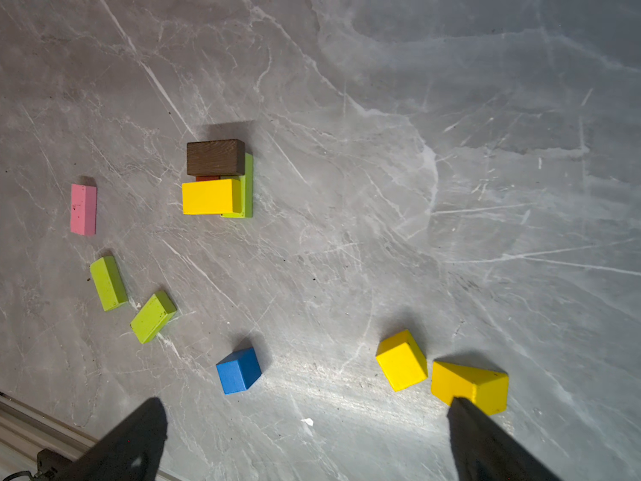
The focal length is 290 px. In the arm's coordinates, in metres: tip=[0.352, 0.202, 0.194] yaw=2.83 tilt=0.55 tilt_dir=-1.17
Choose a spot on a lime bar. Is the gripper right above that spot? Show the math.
Lime bar: at (246, 190)
Spot straight below the gripper: (377, 295)
Gap right in the picture ≈ -0.128 m
Gap up in the picture ≈ 0.093 m
Picture right, in the arm's axes = (cos(yaw), sin(yaw)) = (cos(2.83), sin(2.83)) = (-0.952, 0.307)
Picture up, in the arm's axes = (-sin(yaw), cos(yaw)) = (-0.307, -0.952)
Move = gap right × picture right + gap up × picture up = -0.128 × (-0.952, 0.307) + 0.093 × (-0.307, -0.952) = (0.093, -0.128) m
New position = tip + move = (0.352, 0.202) + (0.093, -0.128) = (0.445, 0.074) m
Distance to move = √(0.093² + (-0.128)²) = 0.158 m
Lined up (within 0.02 m)? 0.158 ≥ 0.02, so no
